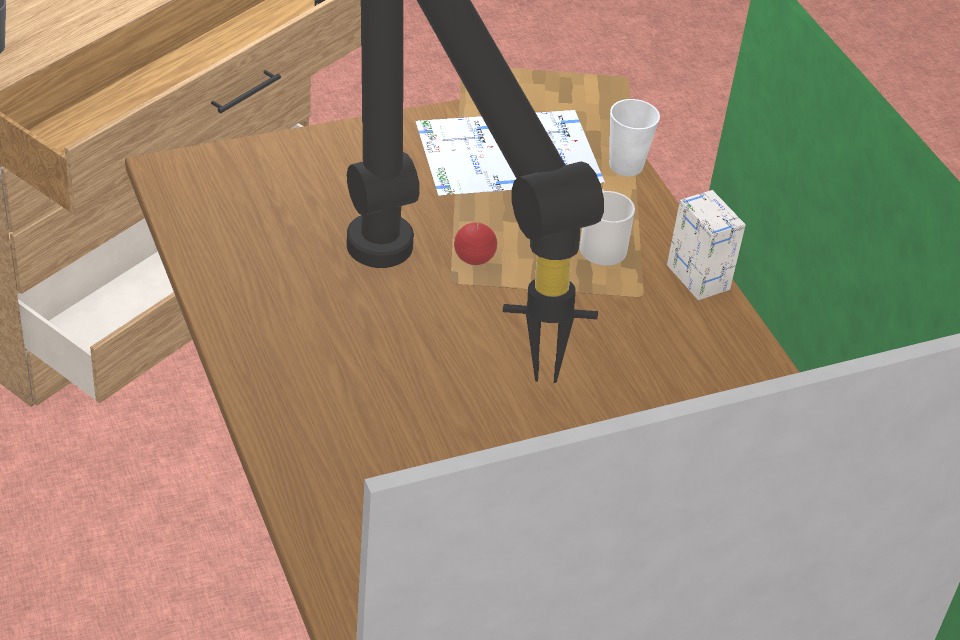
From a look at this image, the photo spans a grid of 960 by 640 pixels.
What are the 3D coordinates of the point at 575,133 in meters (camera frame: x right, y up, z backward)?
(0.172, 0.336, -3.149)

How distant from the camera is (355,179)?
9.083 feet

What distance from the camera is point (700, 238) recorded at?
9.156 feet

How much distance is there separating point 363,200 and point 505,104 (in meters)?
0.537

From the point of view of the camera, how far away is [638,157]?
3.040 m

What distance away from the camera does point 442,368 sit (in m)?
2.694

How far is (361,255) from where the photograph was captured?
2.835m

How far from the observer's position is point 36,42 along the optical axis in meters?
3.382

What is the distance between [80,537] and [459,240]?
3.997 feet

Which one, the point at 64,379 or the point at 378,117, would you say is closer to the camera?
the point at 378,117

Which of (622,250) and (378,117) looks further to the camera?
(622,250)

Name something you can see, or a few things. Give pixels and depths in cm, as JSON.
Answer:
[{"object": "cup", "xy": [631, 135], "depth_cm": 299.6}]

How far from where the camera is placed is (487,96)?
2291 mm

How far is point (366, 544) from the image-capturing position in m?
1.890

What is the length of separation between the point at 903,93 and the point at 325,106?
1632 mm

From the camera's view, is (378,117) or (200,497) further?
(200,497)

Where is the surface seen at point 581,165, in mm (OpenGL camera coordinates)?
(130, 197, -2235)

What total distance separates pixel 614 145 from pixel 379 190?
1.628 feet
